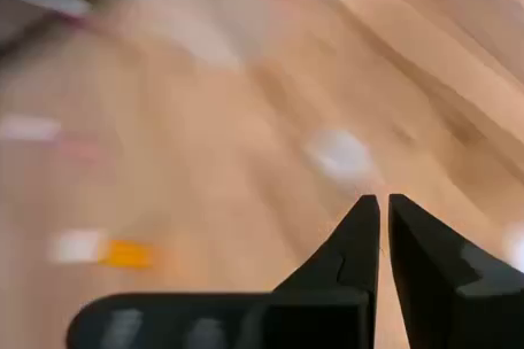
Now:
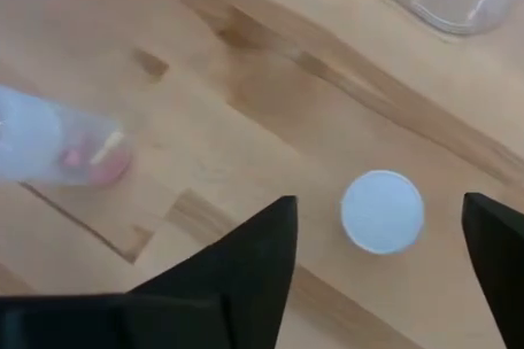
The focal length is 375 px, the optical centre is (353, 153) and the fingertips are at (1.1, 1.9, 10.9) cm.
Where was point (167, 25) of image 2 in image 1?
[420, 117]
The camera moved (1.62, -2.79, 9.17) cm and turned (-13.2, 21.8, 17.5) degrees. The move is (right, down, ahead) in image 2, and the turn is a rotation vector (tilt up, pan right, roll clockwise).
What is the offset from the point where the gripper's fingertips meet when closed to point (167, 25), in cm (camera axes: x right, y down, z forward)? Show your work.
Same point in image 1: (420, 117)
Lens distortion: small
Without the rotation = (420, 117) rotated by (13.2, -21.8, -17.5) degrees = (248, 28)
Parallax in x = 248 − 167 = 81 px
Pixels from centre = 248 − 353 = -105 px
Depth = (focal length × move right − pixels from centre × move ahead) ÷ parallax = (375 × 1.62 − (-105) × 9.17) ÷ 81 = (607.5 − (-962.85)) ÷ 81 = 1570.35 ÷ 81 = 19.4 cm
Right of the camera ≈ -9.8 cm
Down from the camera ≈ -6.7 cm
From the fingertips = (right, down, depth) − fingertips = (-9.8, -6.7, 19.4) − (1.1, 1.9, 10.9) = (-10.9, -8.6, 8.5) cm
Is that point where the fingertips would close? no
